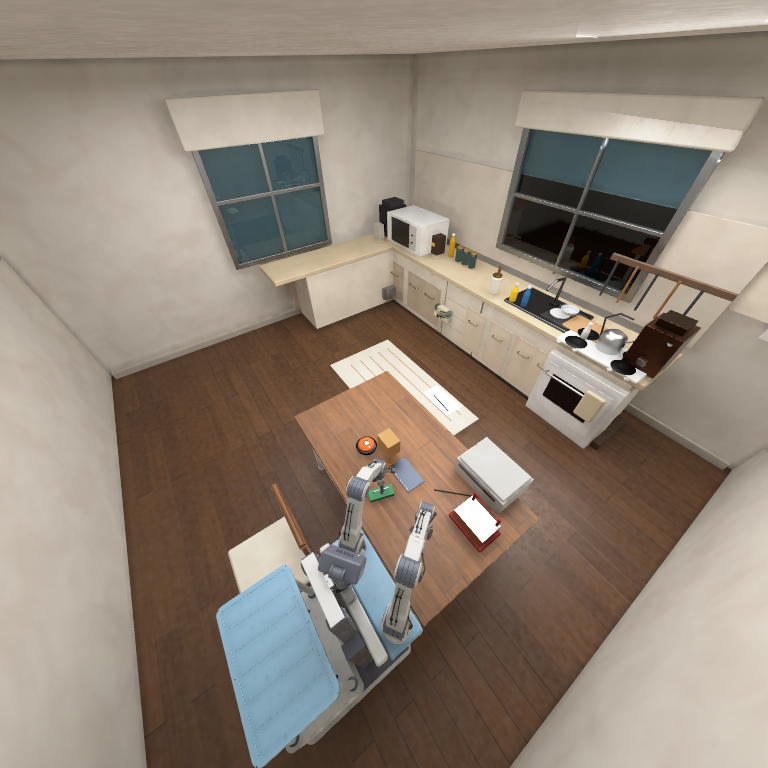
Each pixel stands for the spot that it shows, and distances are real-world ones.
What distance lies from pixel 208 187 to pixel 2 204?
1.631 m

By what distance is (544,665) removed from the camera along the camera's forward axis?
6.391 feet

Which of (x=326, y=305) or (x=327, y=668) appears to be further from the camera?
(x=326, y=305)

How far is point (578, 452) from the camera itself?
2999 millimetres

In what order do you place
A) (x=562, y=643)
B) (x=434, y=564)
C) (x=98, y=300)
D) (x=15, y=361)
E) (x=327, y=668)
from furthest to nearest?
(x=98, y=300), (x=15, y=361), (x=562, y=643), (x=434, y=564), (x=327, y=668)

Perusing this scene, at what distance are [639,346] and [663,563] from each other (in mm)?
1633

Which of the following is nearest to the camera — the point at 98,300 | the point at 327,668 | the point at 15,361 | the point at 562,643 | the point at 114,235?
the point at 327,668

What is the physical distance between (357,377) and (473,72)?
3478 millimetres

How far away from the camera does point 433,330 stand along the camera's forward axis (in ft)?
14.428

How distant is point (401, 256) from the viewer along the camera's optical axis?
13.899ft

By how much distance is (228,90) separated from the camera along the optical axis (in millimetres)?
3009

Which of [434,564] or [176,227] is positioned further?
[176,227]

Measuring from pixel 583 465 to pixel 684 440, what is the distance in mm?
1063

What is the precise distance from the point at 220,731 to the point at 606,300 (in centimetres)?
438.9

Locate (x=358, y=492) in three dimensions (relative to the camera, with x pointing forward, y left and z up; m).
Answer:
(1.318, 0.109, -0.463)

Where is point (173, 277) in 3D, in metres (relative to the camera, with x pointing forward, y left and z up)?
(3.657, 2.494, 1.262)

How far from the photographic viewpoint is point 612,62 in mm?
2373

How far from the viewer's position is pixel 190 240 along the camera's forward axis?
3540 mm

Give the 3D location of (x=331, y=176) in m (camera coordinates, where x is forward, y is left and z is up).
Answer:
(3.997, 0.680, 2.687)

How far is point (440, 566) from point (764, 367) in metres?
2.949

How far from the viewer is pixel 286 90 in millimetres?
3253

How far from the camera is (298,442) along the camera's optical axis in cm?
315.0

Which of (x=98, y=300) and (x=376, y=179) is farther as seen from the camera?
(x=376, y=179)
